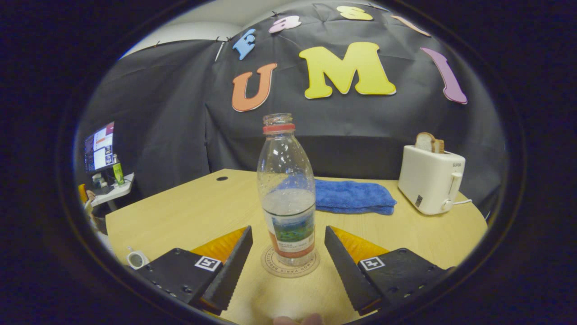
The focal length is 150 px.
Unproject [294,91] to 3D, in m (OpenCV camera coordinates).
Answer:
(0.034, -0.369, 0.484)

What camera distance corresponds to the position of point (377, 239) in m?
0.200

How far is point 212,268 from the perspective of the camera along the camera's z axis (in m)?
0.061

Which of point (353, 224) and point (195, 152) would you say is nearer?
point (353, 224)

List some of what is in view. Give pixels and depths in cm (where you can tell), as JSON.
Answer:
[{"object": "folded blue cloth", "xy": [351, 196], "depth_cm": 31.8}, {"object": "clear water bottle", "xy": [287, 189]}, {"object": "round coaster", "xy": [270, 266], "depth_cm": 16.9}, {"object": "white toaster", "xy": [430, 185]}]

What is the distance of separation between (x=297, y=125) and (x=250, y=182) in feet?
0.955

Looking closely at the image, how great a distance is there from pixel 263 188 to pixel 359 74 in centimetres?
52.1

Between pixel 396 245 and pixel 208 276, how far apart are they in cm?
26.5

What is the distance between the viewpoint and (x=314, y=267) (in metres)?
0.164

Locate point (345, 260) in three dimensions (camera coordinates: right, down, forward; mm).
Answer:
(42, 67, 83)

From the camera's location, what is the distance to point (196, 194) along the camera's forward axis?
0.437m

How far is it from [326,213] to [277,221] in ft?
0.661

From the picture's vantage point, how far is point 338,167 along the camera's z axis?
0.508m

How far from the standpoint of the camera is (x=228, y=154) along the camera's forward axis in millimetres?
739

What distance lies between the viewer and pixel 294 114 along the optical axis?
0.509 metres

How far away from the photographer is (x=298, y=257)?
0.513ft

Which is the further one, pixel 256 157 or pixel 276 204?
pixel 256 157

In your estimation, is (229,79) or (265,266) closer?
(265,266)
